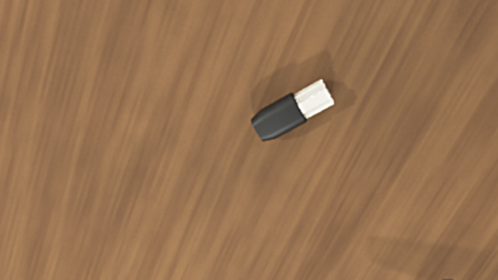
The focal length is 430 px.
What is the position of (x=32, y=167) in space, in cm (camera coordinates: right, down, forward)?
(-10.9, 1.4, 23.4)

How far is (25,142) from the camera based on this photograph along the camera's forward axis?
0.756ft

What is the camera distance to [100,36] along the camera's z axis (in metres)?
0.211

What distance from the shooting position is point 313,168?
0.221 meters

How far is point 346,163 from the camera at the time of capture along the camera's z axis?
21.8cm

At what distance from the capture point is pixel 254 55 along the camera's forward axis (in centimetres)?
20.6

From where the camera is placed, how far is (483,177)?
21.4cm

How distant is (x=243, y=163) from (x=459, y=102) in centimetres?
11.2

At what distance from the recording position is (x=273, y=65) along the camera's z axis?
0.679 ft

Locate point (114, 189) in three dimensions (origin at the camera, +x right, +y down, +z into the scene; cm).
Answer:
(-6.9, 2.6, 23.4)

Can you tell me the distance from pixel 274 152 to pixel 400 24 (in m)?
0.085

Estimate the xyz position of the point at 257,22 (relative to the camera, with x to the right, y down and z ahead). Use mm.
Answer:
(4, -53, 202)

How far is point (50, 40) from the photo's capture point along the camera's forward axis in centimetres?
21.3

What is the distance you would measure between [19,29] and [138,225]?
0.357 ft

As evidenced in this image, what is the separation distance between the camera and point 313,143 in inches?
8.53
